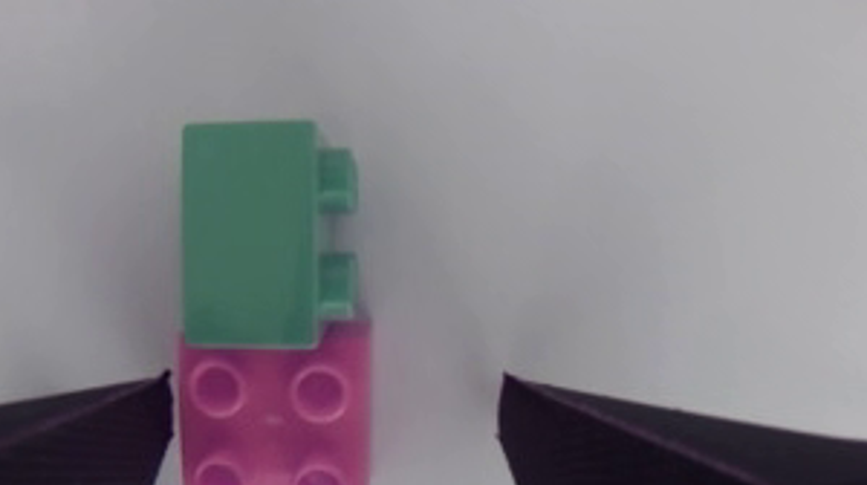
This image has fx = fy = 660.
Which way should the green brick at (270, 284) slide to reach the farther side edge of the photo, left or right? -> right
The green brick at (270, 284) would vanish from the frame earliest under a pan in which direction, right or left? -> right
